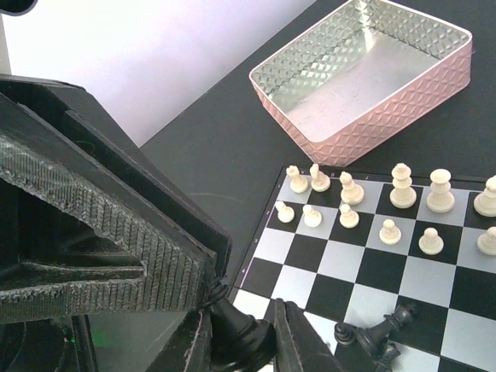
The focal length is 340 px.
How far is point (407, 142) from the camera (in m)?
0.32
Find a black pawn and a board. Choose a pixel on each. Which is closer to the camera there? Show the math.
Black pawn: at (369, 337), depth: about 22.4 cm
Board: at (339, 272), depth: about 27.0 cm
Compare the depths: 22.4 < 27.0
Closer: black pawn
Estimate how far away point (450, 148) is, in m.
0.30
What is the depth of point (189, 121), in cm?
51.9
